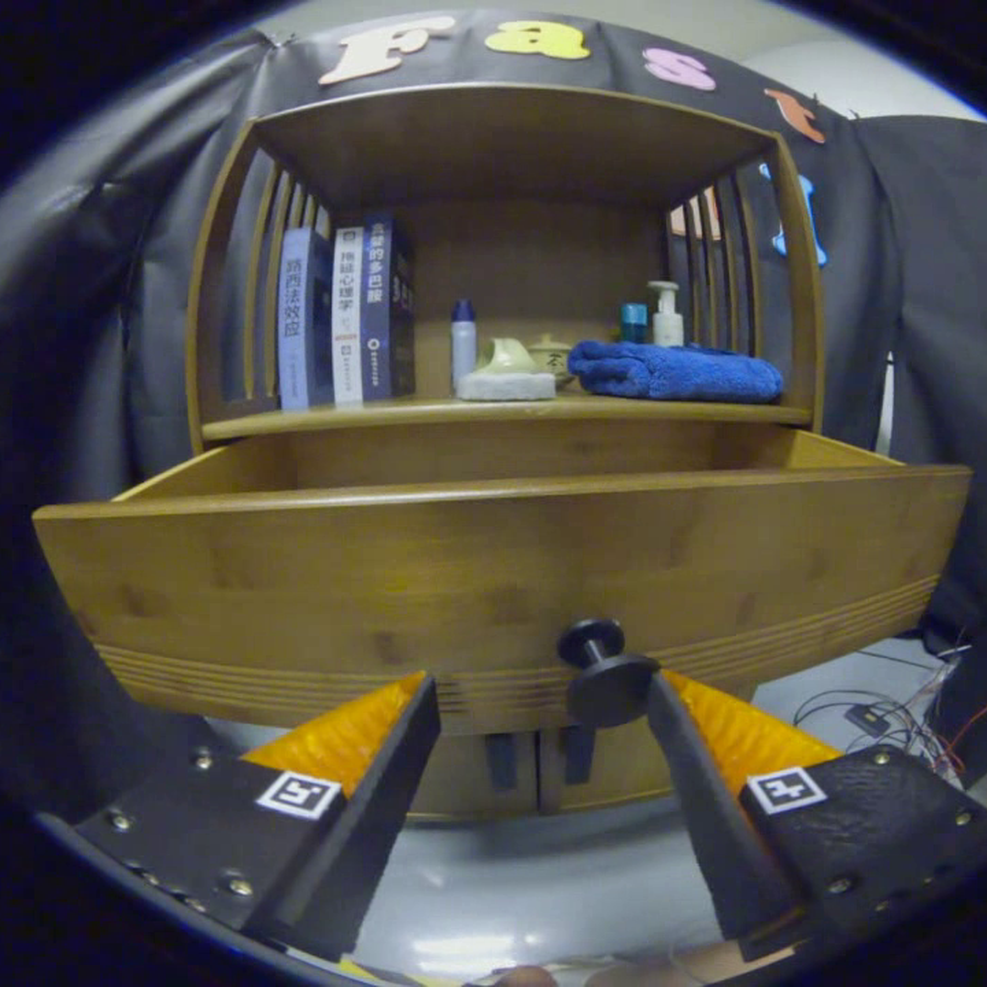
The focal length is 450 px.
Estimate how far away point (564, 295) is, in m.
0.624
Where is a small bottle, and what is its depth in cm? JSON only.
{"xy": [462, 331], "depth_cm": 52.6}
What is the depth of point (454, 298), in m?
0.599
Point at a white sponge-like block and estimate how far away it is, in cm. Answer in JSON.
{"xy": [480, 385], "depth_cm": 34.0}
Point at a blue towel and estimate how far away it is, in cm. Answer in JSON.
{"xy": [621, 368], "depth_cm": 38.2}
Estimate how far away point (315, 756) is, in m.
0.082
